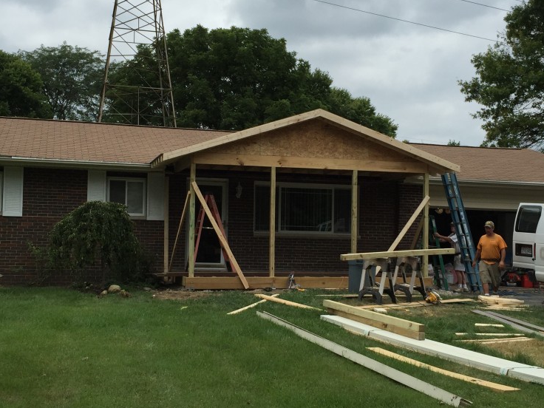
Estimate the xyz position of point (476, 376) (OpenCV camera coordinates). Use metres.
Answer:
(1.98, 1.68, 6.34)

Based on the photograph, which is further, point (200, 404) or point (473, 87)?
point (473, 87)

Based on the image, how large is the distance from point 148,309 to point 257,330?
2.55 m

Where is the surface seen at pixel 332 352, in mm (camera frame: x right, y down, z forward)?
(673, 1656, 7302)

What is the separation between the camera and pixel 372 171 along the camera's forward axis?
602 inches

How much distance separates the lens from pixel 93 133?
1745cm

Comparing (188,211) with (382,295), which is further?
(188,211)

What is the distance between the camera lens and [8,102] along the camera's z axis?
35355mm

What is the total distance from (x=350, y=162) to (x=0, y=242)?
7620mm

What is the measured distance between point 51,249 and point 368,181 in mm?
8076

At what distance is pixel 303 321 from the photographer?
30.3 ft

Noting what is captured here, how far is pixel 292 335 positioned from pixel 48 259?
6.62 m

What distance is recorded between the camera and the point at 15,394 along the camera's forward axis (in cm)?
553

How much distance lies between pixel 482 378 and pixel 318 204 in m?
10.3

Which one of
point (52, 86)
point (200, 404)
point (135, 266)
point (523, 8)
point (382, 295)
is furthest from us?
point (52, 86)

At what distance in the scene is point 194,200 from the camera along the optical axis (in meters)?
13.3

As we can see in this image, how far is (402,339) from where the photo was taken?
25.7 feet

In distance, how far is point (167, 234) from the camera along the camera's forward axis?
1473 cm

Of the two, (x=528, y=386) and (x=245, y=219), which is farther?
(x=245, y=219)

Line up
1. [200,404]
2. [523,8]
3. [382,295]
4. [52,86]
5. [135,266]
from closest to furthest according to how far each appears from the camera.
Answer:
[200,404] → [382,295] → [135,266] → [523,8] → [52,86]

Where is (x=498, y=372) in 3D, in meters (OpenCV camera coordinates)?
(2.24, 1.66, 6.45)

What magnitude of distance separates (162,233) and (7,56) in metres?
25.9

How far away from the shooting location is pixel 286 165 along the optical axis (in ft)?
44.4
